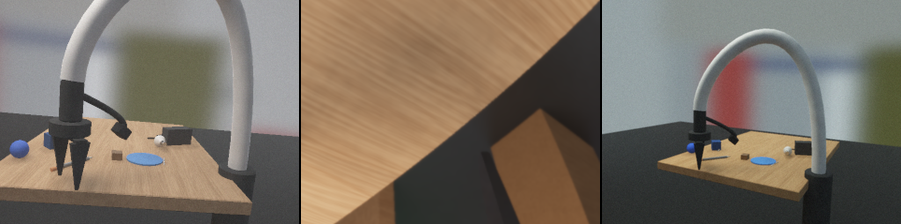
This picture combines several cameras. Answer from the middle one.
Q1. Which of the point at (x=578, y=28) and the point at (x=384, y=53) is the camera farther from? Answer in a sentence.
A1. Between the point at (x=384, y=53) and the point at (x=578, y=28), the one that lies farther from the camera is the point at (x=578, y=28).

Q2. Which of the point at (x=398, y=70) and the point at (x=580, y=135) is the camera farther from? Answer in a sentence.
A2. Between the point at (x=580, y=135) and the point at (x=398, y=70), the one that lies farther from the camera is the point at (x=580, y=135).

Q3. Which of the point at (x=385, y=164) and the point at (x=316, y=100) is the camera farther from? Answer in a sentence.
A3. Between the point at (x=316, y=100) and the point at (x=385, y=164), the one that lies farther from the camera is the point at (x=385, y=164).

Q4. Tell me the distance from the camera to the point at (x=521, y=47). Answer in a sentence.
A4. Measured from the camera, the point at (x=521, y=47) is 11.4 cm away.

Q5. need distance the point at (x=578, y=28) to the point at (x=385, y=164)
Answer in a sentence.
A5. The direct distance between the point at (x=578, y=28) and the point at (x=385, y=164) works out to 106.7 cm.

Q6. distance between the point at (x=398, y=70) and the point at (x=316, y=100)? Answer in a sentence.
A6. The straight-line distance between the point at (x=398, y=70) and the point at (x=316, y=100) is 3.2 cm.

